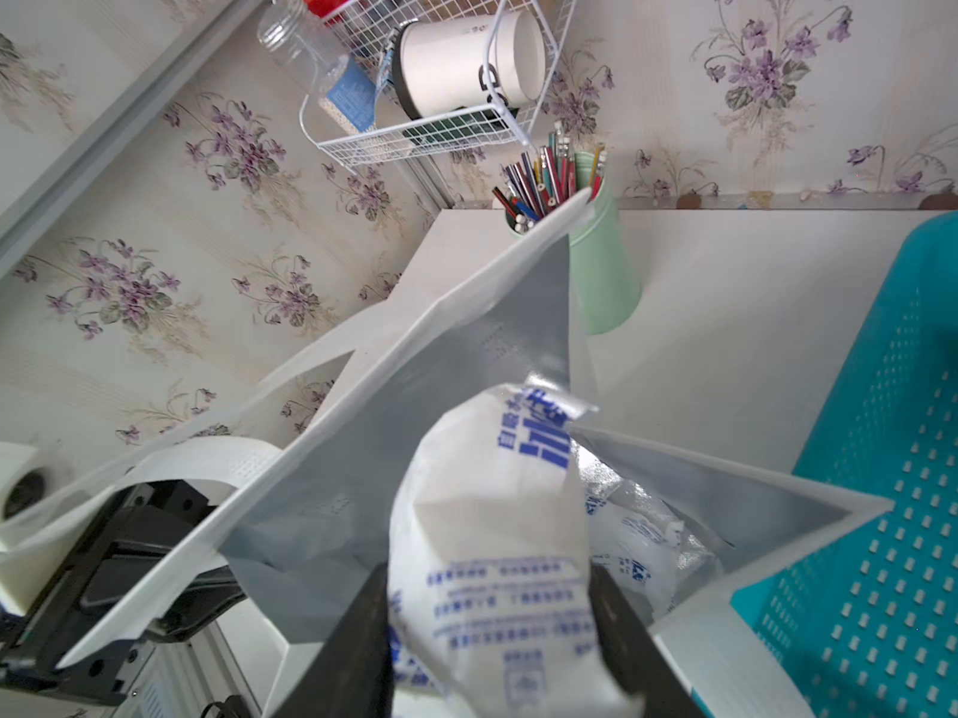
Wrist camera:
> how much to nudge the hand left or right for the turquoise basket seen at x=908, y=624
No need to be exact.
267 mm to the right.
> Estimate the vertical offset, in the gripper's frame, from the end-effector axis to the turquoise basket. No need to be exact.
167 mm down.
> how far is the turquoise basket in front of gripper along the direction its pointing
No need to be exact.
96 mm.
